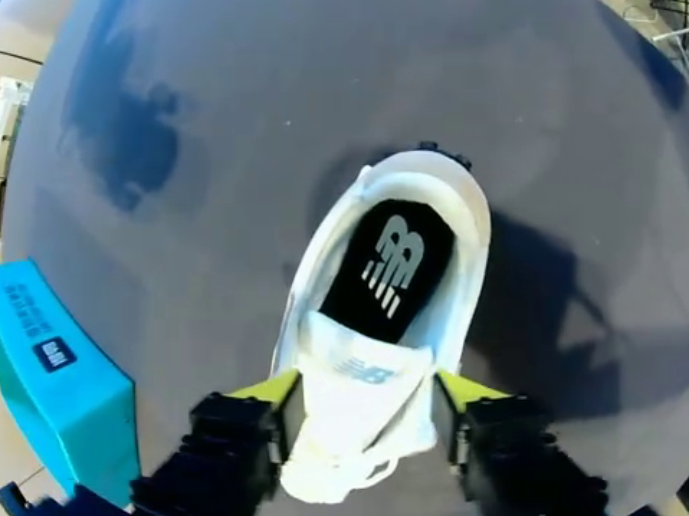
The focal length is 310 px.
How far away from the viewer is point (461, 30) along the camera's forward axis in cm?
18.8

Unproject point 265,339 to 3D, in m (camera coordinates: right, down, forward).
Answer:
(-0.068, 0.070, 0.248)

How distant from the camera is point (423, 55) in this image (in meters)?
0.198

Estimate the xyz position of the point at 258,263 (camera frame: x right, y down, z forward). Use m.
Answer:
(-0.070, 0.005, 0.241)

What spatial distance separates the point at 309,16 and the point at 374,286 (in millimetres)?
242

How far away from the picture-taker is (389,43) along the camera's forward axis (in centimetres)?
20.1

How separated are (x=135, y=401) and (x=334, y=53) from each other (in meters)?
0.456

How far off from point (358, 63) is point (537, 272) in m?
0.218

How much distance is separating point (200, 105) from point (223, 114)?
3.2cm

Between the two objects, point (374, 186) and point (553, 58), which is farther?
point (553, 58)

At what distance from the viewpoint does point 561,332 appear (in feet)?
0.661

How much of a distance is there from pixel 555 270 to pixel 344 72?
0.232 m

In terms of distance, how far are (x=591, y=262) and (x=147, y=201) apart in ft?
1.358

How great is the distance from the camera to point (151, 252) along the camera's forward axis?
263 millimetres

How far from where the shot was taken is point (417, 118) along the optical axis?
20.6 centimetres

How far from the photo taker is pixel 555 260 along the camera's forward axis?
197 mm

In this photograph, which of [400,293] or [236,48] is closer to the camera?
[400,293]

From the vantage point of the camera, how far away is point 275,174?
0.230m

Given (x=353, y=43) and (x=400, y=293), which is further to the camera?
(x=353, y=43)

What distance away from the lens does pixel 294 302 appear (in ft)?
0.477

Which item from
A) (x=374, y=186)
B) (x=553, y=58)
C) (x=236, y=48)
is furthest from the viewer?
(x=236, y=48)

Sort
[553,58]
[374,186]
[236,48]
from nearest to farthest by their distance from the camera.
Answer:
[374,186]
[553,58]
[236,48]

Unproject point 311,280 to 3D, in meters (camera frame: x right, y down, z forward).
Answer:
(-0.016, 0.011, 0.145)
